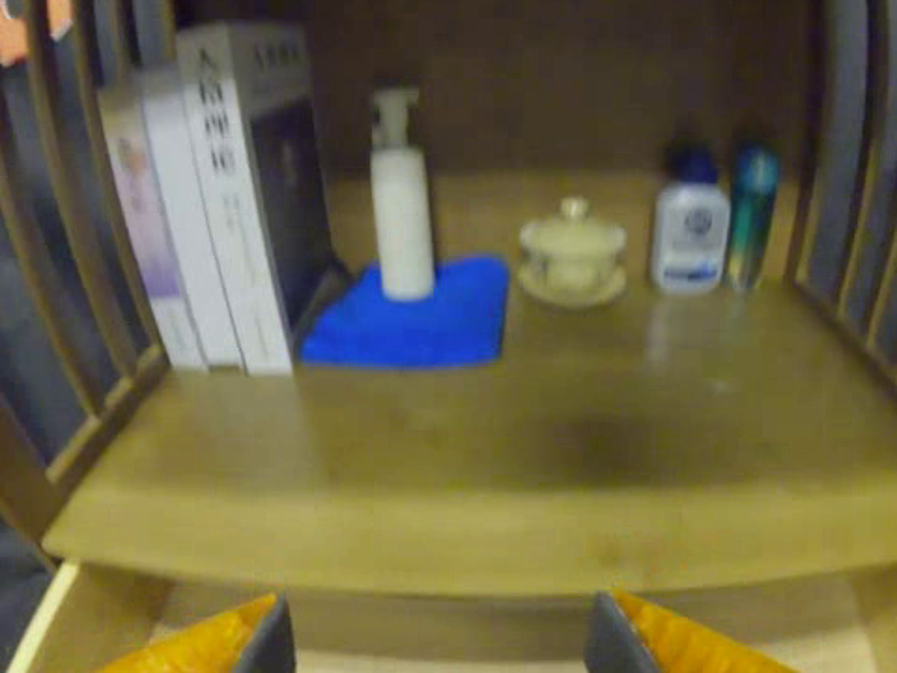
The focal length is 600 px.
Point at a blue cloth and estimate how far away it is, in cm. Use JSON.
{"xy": [438, 331], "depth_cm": 41.6}
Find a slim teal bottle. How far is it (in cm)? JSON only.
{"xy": [754, 169], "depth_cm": 41.4}
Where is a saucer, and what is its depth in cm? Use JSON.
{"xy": [604, 290], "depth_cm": 45.9}
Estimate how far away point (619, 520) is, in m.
0.272
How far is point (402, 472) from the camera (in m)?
0.314
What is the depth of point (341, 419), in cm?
35.8
